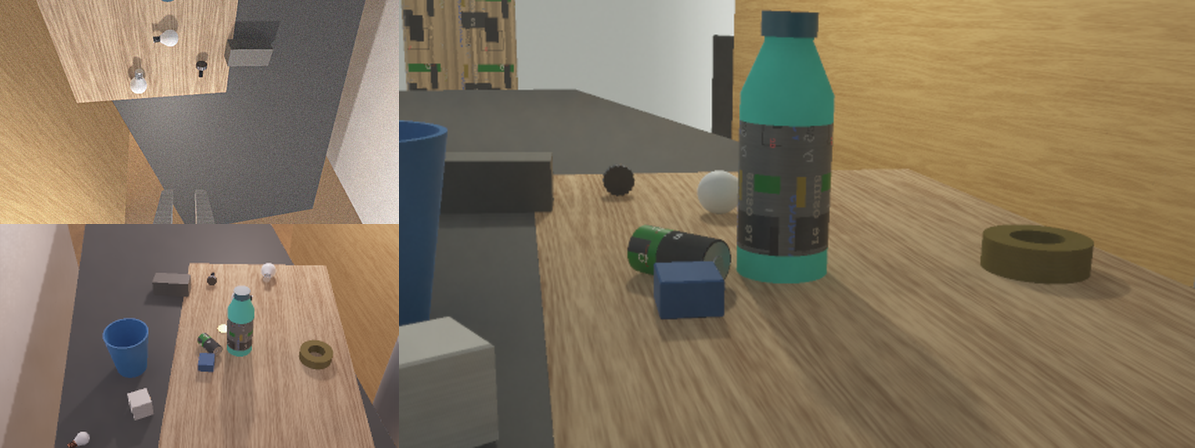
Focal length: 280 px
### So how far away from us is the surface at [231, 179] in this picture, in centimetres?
98.4 cm

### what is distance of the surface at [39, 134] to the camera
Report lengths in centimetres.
84.4 cm

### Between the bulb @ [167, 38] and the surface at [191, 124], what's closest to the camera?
The bulb @ [167, 38]

